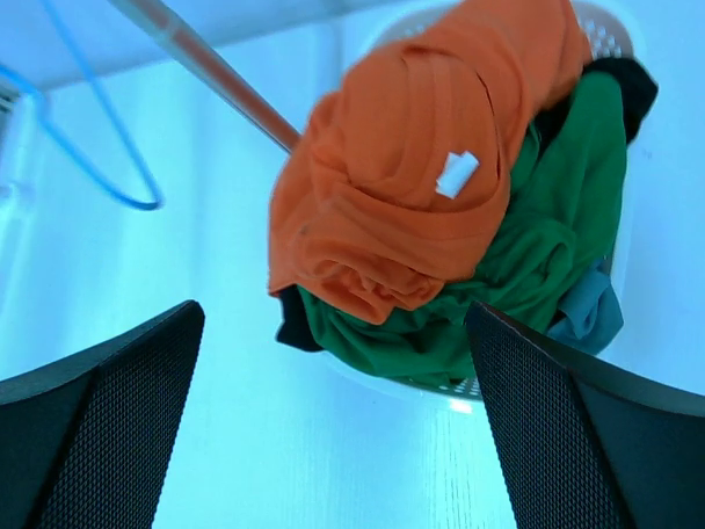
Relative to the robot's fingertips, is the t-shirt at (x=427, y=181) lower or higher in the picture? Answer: higher
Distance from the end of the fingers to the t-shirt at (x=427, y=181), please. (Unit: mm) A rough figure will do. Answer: 155mm
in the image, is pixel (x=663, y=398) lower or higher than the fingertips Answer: lower
